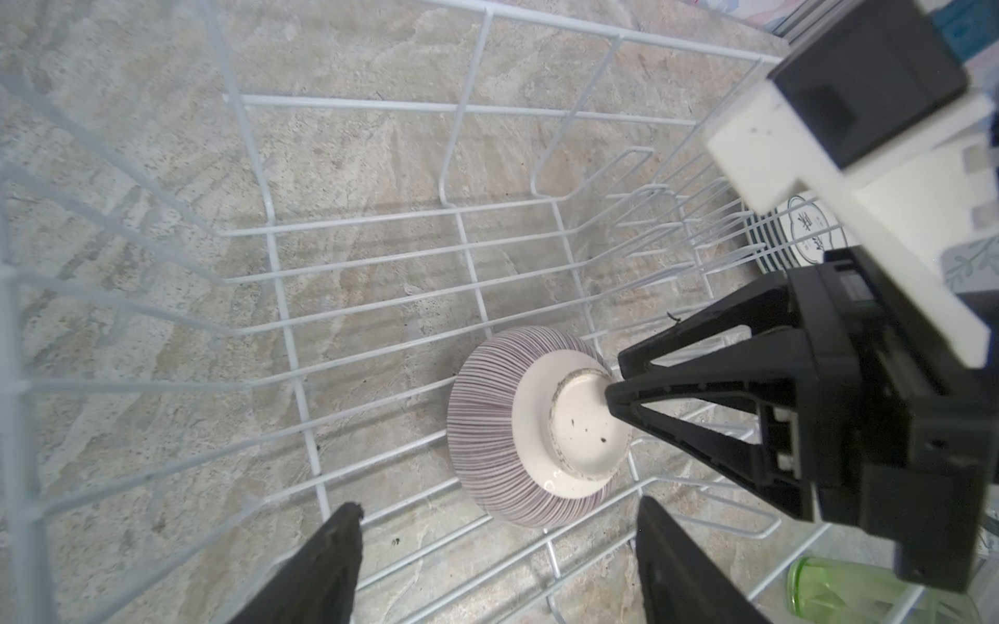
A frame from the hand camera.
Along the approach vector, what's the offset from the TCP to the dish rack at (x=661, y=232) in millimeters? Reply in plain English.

Around 282 mm to go.

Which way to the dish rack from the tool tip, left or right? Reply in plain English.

Going by the photo, right.

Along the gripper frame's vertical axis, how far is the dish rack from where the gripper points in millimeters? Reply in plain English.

You need 5 mm up.

